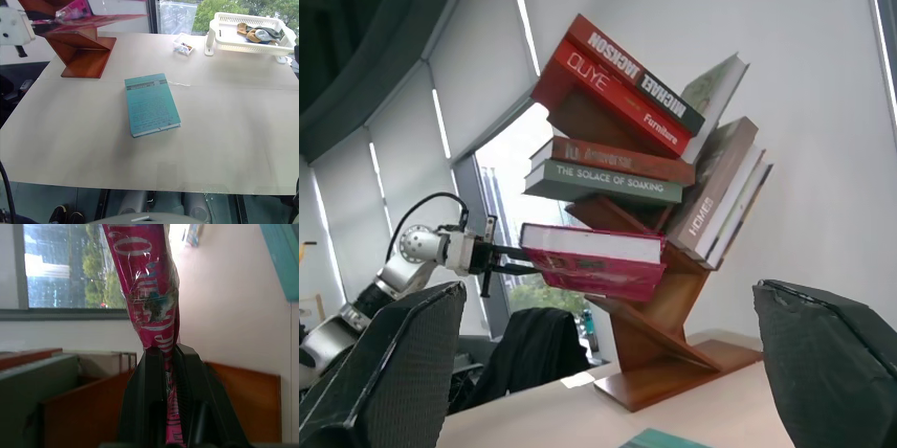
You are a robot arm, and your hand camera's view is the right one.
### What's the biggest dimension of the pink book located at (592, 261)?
177 millimetres, roughly.

